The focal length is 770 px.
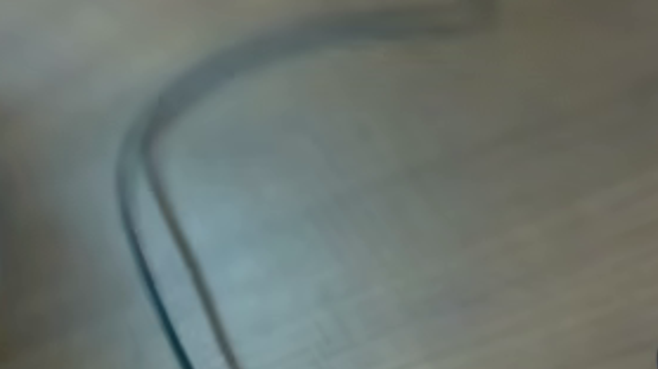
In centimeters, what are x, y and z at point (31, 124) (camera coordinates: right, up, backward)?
(-13.4, 2.7, -34.0)

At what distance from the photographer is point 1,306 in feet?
1.143

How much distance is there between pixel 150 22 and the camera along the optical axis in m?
0.316

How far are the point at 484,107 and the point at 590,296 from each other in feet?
0.232

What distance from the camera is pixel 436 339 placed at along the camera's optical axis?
27.8 cm

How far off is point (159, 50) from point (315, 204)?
0.094m

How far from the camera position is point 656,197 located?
25.0 centimetres

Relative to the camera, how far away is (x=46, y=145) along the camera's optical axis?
0.337 m

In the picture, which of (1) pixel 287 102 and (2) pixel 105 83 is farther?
(2) pixel 105 83

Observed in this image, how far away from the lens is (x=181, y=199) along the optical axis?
1.027 feet

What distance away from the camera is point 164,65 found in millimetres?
314

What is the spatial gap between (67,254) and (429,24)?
0.183 meters

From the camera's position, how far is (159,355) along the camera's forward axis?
1.046ft

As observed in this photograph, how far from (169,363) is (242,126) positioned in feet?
0.328

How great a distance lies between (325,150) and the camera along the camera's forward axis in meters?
0.290

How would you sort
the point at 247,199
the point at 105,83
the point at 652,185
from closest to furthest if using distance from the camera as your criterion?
the point at 652,185, the point at 247,199, the point at 105,83

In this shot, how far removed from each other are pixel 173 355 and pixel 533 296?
0.471 ft

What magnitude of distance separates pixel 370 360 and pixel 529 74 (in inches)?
4.58

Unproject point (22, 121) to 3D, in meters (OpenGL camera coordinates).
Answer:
(-0.139, 0.029, -0.342)

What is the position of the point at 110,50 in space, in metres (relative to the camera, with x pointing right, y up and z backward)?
(-0.095, 0.058, -0.324)

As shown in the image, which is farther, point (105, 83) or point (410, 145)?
point (105, 83)

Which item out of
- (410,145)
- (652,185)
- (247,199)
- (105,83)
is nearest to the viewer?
(652,185)

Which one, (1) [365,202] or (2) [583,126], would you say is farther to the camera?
(1) [365,202]
